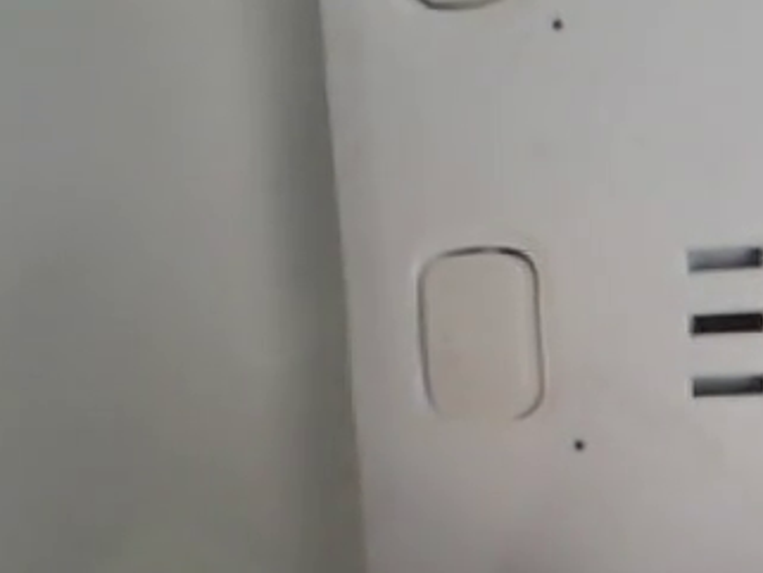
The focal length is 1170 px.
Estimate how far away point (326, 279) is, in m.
0.15
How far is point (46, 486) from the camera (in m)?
0.17
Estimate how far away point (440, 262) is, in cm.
12.1
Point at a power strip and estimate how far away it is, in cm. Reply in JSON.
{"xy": [690, 212], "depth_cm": 11.6}
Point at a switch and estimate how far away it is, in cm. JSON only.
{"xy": [478, 296], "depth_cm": 12.1}
